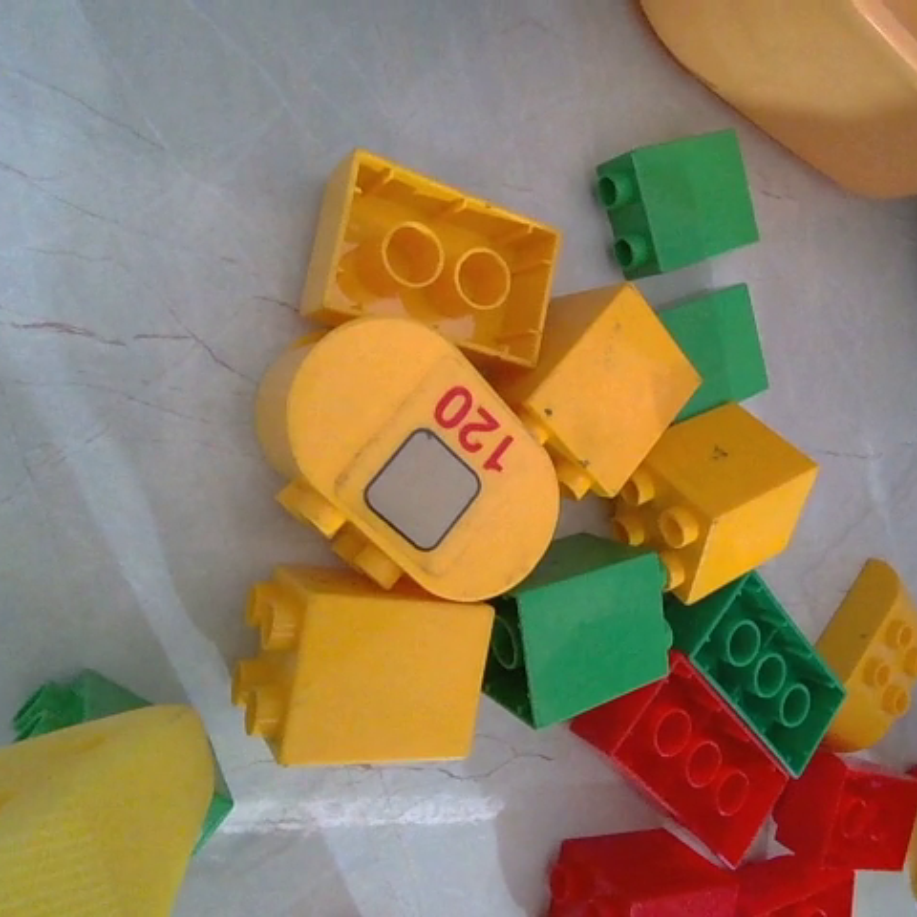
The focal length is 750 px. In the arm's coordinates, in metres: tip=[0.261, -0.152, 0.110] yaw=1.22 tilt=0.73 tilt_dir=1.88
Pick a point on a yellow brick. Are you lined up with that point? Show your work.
Yellow brick: at (363, 677)
Going straight down, the gripper lands at: (391, 639)
Error right in the image ~ -0.005 m
Error up in the image ~ -0.007 m
Image right, in the arm's axes = (cos(yaw), sin(yaw)) = (cos(1.22), sin(1.22)) = (0.344, 0.939)
Image up, in the arm's axes = (-sin(yaw), cos(yaw)) = (-0.939, 0.344)
Move = error right * image right + error up * image up = -0.005 * (0.344, 0.939) + (-0.007) * (-0.939, 0.344) = (0.005, -0.007) m
Target = tip + move = (0.261, -0.152) + (0.005, -0.007) = (0.266, -0.159) m
Distance to move = sqrt(0.005**2 + (-0.007)**2) = 0.009 m
Lined up (within 0.02 m)? 0.009 < 0.02, so yes
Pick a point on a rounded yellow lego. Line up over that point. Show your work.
Rounded yellow lego: at (423, 482)
Going straight down, the gripper lands at: (391, 639)
Error right in the image ~ 0.006 m
Error up in the image ~ 0.029 m
Image right, in the arm's axes = (cos(yaw), sin(yaw)) = (cos(1.22), sin(1.22)) = (0.344, 0.939)
Image up, in the arm's axes = (-sin(yaw), cos(yaw)) = (-0.939, 0.344)
Move = error right * image right + error up * image up = 0.006 * (0.344, 0.939) + 0.029 * (-0.939, 0.344) = (-0.025, 0.016) m
Target = tip + move = (0.261, -0.152) + (-0.025, 0.016) = (0.236, -0.136) m
Distance to move = sqrt((-0.025)**2 + 0.016**2) = 0.030 m
Lined up before the move (within 0.02 m)? 0.030 >= 0.02, so no
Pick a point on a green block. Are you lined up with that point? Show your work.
Green block: at (679, 201)
Going straight down, the gripper lands at: (391, 639)
Error right in the image ~ 0.084 m
Error up in the image ~ 0.099 m
Image right, in the arm's axes = (cos(yaw), sin(yaw)) = (cos(1.22), sin(1.22)) = (0.344, 0.939)
Image up, in the arm's axes = (-sin(yaw), cos(yaw)) = (-0.939, 0.344)
Move = error right * image right + error up * image up = 0.084 * (0.344, 0.939) + 0.099 * (-0.939, 0.344) = (-0.064, 0.113) m
Target = tip + move = (0.261, -0.152) + (-0.064, 0.113) = (0.197, -0.039) m
Distance to move = sqrt((-0.064)**2 + 0.113**2) = 0.130 m
Lined up (within 0.02 m)? 0.130 >= 0.02, so no
